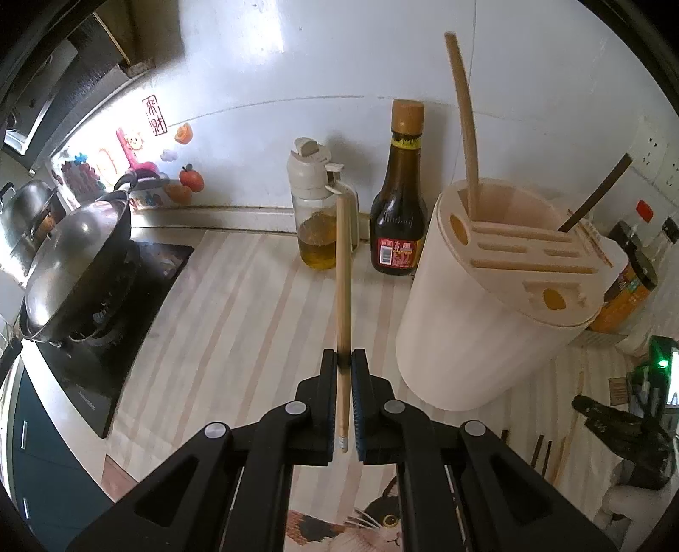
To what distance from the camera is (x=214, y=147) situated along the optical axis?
0.314m

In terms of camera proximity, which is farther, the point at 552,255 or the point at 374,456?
the point at 552,255

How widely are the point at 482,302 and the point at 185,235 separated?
20.20 inches

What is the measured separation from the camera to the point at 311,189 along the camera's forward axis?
26.4 cm

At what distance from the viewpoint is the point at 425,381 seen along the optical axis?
22.1cm

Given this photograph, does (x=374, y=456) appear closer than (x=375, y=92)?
Yes

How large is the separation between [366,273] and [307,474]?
26.4 centimetres

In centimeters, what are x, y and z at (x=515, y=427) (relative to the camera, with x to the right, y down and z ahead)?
(20.4, 16.2, 21.8)

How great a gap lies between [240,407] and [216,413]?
3.3cm

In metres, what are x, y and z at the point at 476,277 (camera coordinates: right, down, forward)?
(0.067, -0.005, 0.115)

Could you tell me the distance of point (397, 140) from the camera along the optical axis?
0.702 feet

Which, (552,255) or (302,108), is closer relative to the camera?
(552,255)

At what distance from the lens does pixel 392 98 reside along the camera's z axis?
222 mm

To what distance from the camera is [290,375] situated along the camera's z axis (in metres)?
0.281

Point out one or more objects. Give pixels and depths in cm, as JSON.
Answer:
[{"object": "utensil holder", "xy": [488, 305], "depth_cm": 11.4}, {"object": "pale chopstick", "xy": [342, 271], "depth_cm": 12.2}]

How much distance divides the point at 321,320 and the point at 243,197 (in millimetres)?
246

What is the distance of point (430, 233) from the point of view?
155 millimetres

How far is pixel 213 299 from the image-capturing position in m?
0.349
